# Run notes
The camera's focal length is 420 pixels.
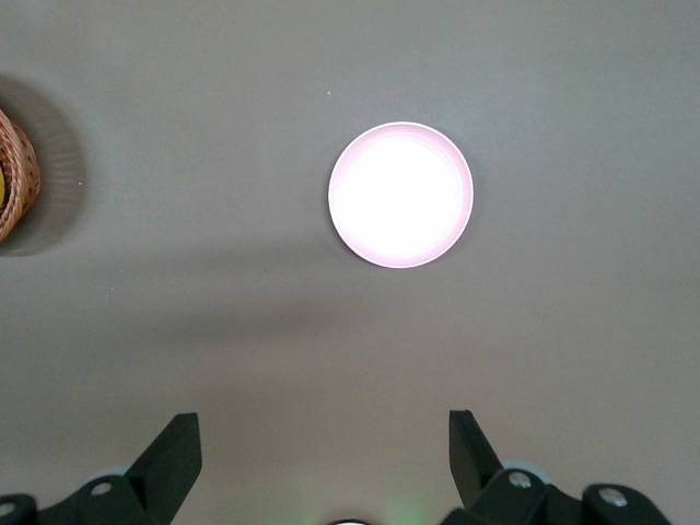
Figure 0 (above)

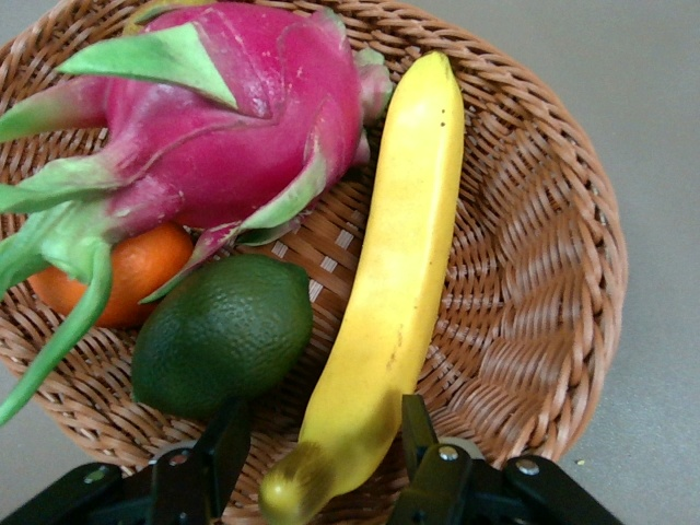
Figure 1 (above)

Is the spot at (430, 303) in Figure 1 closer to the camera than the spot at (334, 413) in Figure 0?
yep
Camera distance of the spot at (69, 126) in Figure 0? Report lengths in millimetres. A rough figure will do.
579
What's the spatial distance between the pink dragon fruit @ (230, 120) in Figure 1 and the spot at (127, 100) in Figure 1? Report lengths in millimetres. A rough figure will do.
40
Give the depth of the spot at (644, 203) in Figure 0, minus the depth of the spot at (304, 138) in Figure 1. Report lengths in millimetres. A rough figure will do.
425
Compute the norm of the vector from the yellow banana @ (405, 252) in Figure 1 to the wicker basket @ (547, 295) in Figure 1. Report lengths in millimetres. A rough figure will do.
61
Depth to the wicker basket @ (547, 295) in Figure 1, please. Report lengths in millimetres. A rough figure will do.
172
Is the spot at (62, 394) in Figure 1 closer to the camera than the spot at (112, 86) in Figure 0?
yep
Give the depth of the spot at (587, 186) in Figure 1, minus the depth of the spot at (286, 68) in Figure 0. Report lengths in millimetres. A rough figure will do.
-399
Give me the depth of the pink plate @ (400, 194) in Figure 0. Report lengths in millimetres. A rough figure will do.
587
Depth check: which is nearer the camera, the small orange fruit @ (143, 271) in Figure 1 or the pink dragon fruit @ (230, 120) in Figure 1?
pink dragon fruit
